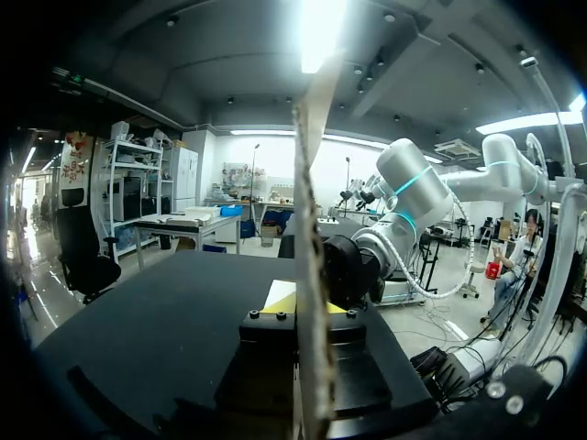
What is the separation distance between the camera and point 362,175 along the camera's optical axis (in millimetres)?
4717

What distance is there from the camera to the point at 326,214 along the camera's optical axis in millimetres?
4561

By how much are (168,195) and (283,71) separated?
3.250 m

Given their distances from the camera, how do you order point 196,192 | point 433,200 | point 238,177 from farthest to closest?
point 238,177 → point 196,192 → point 433,200

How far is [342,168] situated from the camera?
467.2 centimetres

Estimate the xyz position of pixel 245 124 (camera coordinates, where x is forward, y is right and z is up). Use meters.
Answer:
(4.046, -1.371, 2.475)

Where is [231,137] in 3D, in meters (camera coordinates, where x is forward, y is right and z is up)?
(4.496, -1.876, 2.387)

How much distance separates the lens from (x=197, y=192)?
158.19 inches

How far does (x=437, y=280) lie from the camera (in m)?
2.173

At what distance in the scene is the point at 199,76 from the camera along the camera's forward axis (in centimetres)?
256.3

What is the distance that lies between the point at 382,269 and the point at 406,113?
5.014m

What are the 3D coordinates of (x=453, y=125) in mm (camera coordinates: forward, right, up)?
(3351, 3960, 2666)

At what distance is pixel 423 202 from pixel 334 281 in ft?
0.762

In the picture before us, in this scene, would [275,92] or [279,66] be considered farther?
[275,92]

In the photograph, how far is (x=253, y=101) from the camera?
3932 millimetres

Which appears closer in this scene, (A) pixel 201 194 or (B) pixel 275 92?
(B) pixel 275 92

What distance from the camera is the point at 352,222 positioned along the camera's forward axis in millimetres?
1930

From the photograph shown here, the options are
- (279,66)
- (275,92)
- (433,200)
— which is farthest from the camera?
(275,92)

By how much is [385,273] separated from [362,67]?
3.560 m

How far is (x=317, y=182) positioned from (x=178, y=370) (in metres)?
4.730

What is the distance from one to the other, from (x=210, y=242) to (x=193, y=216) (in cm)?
219.3

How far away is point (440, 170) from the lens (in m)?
4.481

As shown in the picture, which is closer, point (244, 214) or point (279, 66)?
point (279, 66)
